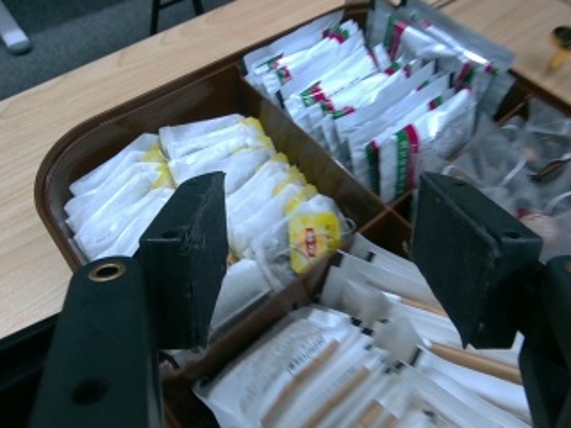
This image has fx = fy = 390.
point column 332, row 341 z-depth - 15.3 centimetres
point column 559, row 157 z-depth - 19.6 centimetres
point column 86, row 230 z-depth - 18.5 centimetres
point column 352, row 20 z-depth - 25.7 centimetres
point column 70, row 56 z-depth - 138.1 centimetres
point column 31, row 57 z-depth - 136.9 centimetres
